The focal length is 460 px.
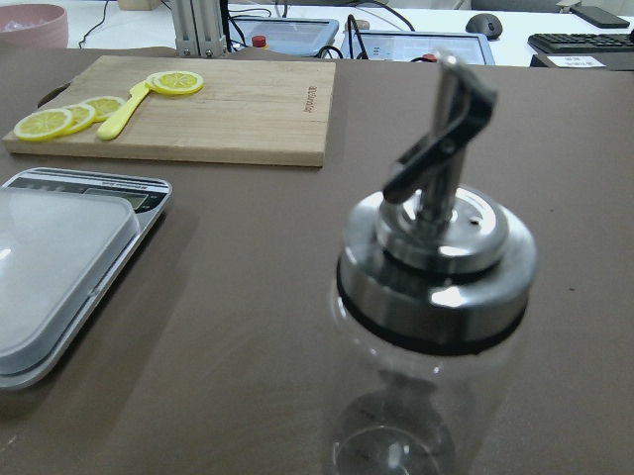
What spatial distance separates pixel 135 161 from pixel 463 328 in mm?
424

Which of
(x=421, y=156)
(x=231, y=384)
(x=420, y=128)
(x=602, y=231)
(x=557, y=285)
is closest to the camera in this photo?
(x=421, y=156)

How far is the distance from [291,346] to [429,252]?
199mm

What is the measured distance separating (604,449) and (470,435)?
7.0cm

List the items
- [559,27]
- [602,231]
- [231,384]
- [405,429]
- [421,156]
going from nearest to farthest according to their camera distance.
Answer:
1. [421,156]
2. [405,429]
3. [231,384]
4. [602,231]
5. [559,27]

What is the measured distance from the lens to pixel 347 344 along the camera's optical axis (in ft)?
0.42

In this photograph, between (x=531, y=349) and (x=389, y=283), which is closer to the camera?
(x=389, y=283)

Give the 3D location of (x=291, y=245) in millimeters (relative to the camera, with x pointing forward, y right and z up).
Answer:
(363, -21, -8)

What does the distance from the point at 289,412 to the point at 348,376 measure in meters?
0.14

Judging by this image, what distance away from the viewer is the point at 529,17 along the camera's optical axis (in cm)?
117.7

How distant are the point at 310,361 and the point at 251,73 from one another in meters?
0.42

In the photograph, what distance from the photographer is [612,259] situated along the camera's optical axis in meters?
0.35

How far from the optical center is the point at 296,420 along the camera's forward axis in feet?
0.83

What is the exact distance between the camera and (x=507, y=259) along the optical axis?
0.375 ft

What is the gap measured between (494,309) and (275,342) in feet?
0.67

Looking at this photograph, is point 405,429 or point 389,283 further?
point 405,429

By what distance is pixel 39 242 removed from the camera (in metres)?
0.31

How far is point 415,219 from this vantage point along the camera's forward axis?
4.52 inches

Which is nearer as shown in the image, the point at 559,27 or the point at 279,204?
the point at 279,204

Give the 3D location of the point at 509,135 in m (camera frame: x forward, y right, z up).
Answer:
(0.499, 0.208, 0.110)

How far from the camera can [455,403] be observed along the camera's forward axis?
0.411 ft

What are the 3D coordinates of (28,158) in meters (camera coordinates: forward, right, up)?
(0.462, -0.293, 0.078)

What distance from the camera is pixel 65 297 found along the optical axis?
0.898ft
